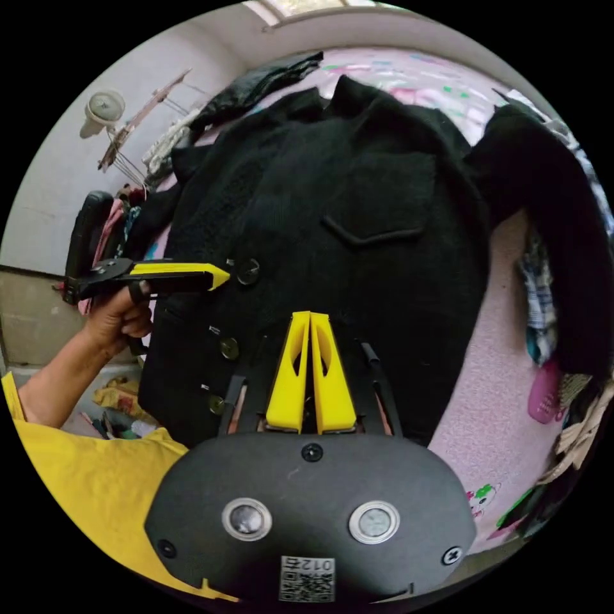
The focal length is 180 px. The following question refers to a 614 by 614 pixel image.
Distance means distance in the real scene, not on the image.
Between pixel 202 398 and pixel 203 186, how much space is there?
40.0 cm

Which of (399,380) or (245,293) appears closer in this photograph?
(399,380)

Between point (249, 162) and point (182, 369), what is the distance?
1.279ft

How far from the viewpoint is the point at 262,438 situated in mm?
46

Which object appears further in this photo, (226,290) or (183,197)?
(183,197)

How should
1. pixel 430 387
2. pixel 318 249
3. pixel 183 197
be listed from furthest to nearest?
pixel 183 197
pixel 318 249
pixel 430 387

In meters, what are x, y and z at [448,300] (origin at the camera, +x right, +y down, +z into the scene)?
(0.122, -0.010, 0.127)

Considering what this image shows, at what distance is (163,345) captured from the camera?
0.29 metres

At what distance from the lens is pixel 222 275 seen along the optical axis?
20.5 cm

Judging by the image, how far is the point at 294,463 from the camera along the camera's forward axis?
0.04 m

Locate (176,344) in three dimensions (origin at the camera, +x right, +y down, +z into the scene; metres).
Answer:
(-0.235, 0.058, 0.265)

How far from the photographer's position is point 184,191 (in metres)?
0.28

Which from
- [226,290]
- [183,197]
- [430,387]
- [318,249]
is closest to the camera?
[430,387]

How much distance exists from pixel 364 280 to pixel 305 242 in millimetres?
76

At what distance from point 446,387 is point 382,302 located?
10.1cm

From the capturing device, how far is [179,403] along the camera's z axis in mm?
261

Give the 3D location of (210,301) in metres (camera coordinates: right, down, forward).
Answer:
(-0.140, -0.014, 0.234)

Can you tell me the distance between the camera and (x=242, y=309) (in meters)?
0.21

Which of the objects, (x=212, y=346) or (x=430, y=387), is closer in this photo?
(x=430, y=387)

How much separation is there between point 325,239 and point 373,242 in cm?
4.8

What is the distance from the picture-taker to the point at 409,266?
143 millimetres

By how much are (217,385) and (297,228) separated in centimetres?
23.2

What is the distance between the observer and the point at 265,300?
0.648 ft
